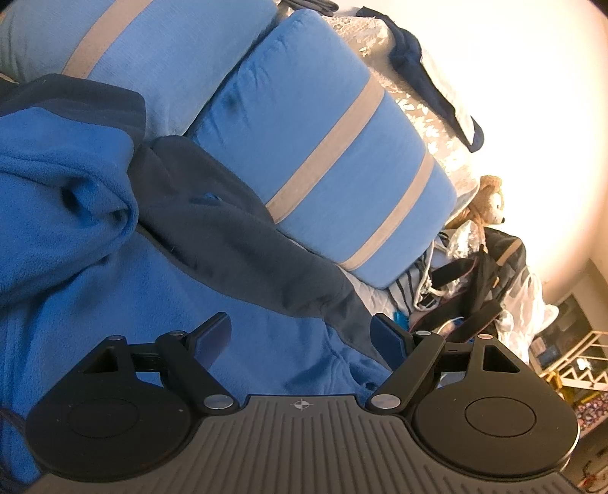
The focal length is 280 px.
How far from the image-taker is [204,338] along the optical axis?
99 millimetres

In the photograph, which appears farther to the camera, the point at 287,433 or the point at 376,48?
the point at 376,48

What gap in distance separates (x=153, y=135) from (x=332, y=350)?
37.4cm

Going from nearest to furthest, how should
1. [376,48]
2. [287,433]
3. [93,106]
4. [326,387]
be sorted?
[287,433]
[93,106]
[326,387]
[376,48]

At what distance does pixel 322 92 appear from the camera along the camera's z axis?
38.3 cm

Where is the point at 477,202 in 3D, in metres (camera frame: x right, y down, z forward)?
(0.674, -0.198, 0.924)

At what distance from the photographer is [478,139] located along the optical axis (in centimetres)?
63.3

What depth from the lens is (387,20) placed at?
1.492 feet

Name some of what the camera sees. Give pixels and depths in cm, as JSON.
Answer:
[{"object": "sofa", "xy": [330, 160], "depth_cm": 44.3}, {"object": "fleece", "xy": [95, 247], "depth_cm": 17.0}]

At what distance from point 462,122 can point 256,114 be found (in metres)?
0.529

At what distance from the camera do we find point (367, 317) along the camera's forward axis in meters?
0.491

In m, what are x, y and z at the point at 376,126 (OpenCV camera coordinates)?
(0.128, -0.222, 0.446)

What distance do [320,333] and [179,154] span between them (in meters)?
0.297

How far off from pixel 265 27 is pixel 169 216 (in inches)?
12.59

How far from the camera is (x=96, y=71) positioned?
0.220m

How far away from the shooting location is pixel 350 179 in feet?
1.559

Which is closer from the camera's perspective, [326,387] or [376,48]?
[326,387]

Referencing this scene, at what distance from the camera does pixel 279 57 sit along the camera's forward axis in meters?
0.337
